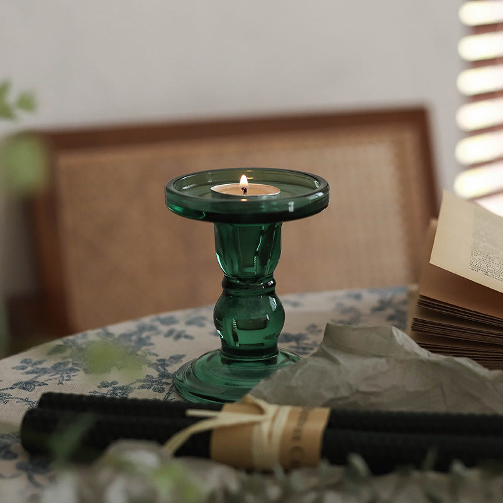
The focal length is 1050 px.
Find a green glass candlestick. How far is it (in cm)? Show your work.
Pixel: (243, 270)
Edge pixels: (229, 400), (256, 168)
Apparent size = √((256 - 229)² + (400 - 168)²) = 234 px
Physical size ≈ 12.9 cm
Depth = focal length · physical size / apparent size = 1050 · 12.9 / 234 = 57.9 cm
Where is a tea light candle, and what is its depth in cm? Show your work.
Pixel: (245, 188)
Edge pixels: (211, 188), (279, 190)
Apparent size = √((279 - 211)² + (190 - 188)²) = 68 px
Physical size ≈ 3.8 cm
Depth = focal length · physical size / apparent size = 1050 · 3.8 / 68 = 58.7 cm
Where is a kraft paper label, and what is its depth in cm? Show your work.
Pixel: (290, 441)
Edge pixels: (210, 446), (323, 432)
Apparent size = √((323 - 210)² + (446 - 432)²) = 114 px
Physical size ≈ 5.3 cm
Depth = focal length · physical size / apparent size = 1050 · 5.3 / 114 = 48.8 cm
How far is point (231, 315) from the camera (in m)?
0.57
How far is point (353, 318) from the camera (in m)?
0.72
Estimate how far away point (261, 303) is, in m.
0.58
